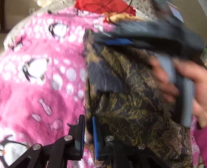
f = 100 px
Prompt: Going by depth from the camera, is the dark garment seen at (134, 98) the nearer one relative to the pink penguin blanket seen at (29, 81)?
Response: No

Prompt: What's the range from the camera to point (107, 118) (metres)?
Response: About 0.143 metres

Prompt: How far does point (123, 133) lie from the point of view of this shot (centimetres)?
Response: About 14.6 centimetres

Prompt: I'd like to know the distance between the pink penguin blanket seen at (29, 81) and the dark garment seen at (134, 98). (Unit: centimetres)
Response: About 18.1 centimetres

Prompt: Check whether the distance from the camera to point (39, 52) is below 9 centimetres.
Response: No

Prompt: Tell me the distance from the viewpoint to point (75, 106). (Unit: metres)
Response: About 0.141 metres

